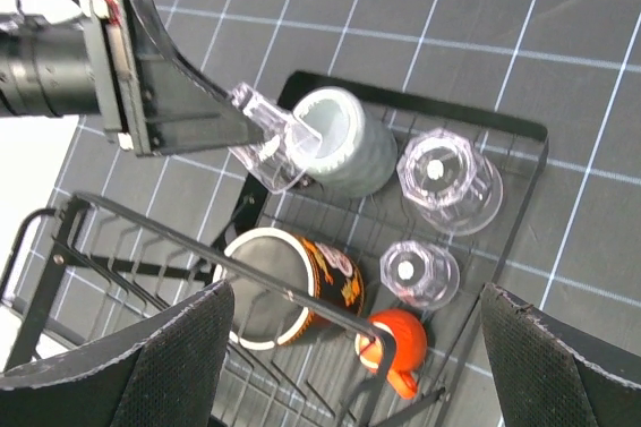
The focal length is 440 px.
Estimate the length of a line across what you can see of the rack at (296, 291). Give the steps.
True size ≈ 36.8 cm
Edges: (61, 208), (469, 352)
Size in the image = √((469 − 61)² + (352 − 208)²) = 433 px
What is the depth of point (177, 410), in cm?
10.4
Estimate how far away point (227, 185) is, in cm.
58.0
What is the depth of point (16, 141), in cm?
68.8
